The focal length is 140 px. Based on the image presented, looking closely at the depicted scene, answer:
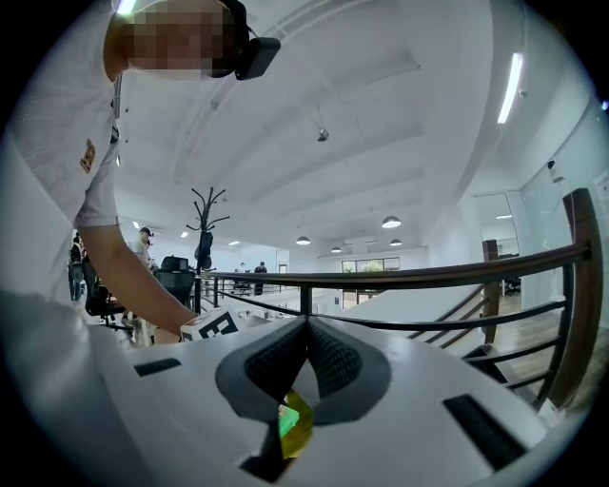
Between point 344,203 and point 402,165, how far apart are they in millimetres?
2753

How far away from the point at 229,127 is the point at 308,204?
4.232 meters

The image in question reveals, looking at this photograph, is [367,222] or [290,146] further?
[367,222]

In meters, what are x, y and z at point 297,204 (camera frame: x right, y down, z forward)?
(-0.353, -1.828, 6.266)

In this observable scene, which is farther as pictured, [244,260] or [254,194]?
[244,260]

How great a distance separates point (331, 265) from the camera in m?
8.430

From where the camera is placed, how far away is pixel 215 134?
2.696 metres

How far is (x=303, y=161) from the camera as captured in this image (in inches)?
154.43

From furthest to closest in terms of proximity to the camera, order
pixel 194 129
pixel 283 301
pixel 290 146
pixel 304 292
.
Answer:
pixel 283 301 → pixel 290 146 → pixel 194 129 → pixel 304 292

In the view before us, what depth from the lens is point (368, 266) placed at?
812.0cm

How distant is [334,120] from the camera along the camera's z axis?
2611 millimetres

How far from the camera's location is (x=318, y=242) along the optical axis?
8.459 metres

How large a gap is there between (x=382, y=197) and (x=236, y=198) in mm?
6125

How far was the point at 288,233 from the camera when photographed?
8.005 metres

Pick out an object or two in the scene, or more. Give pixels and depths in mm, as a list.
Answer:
- black railing (401, 279): 512 mm

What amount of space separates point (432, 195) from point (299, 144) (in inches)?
216.78

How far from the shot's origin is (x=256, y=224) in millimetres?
7467

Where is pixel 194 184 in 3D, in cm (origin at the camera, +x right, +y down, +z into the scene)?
(-413.2, -227.7, 435.2)
